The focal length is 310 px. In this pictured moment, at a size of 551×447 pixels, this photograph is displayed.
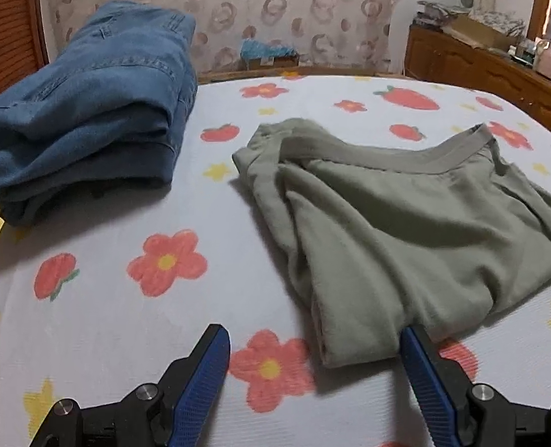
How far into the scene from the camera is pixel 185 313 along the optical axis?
5.16 inches

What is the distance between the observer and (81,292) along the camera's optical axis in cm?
14.0

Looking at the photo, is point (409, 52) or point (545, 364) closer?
point (545, 364)

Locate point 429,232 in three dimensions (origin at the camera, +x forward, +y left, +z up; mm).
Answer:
(137, -73, -3)

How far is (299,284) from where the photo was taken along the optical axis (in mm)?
136

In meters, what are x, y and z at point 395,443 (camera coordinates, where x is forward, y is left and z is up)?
(0.086, -0.042, -0.079)

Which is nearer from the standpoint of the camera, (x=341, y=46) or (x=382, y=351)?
(x=382, y=351)

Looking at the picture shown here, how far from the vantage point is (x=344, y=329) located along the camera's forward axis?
105mm

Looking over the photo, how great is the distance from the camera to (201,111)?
0.298m

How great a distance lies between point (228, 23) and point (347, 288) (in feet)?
6.487

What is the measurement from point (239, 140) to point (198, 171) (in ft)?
0.165

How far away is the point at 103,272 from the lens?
0.149 meters

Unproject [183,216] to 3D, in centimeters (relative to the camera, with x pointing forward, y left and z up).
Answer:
(17.9, 5.4, 0.5)

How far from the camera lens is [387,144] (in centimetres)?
24.3

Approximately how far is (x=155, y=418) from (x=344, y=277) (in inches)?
3.35

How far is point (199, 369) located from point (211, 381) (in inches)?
0.40

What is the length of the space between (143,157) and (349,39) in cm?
203.6

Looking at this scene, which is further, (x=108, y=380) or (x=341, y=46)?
(x=341, y=46)

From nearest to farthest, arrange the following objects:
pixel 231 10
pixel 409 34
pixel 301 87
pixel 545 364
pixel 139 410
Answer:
pixel 139 410
pixel 545 364
pixel 301 87
pixel 231 10
pixel 409 34

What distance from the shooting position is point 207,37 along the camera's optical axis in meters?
1.639

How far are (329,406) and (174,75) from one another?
217 millimetres

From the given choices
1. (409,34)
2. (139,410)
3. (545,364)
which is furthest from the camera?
(409,34)

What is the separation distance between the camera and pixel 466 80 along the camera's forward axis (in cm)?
141.8
